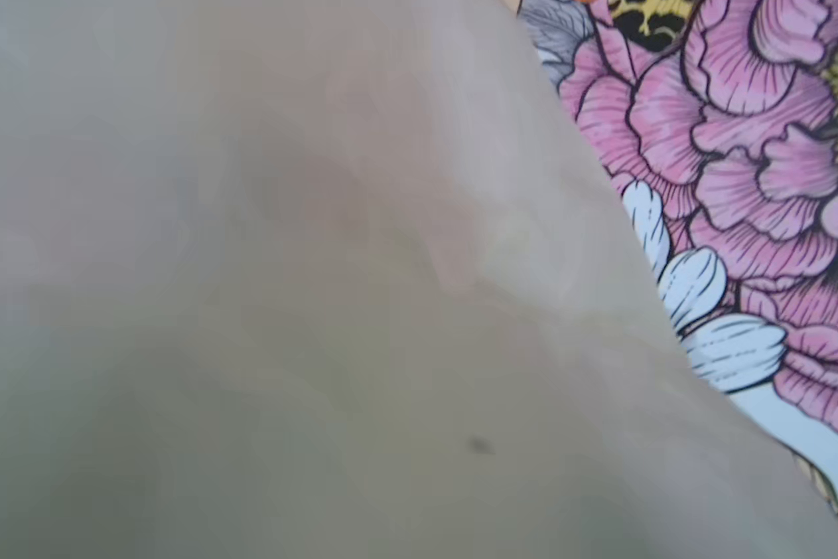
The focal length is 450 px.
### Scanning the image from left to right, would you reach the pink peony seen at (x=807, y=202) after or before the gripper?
after

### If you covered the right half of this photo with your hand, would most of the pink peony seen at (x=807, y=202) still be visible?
no

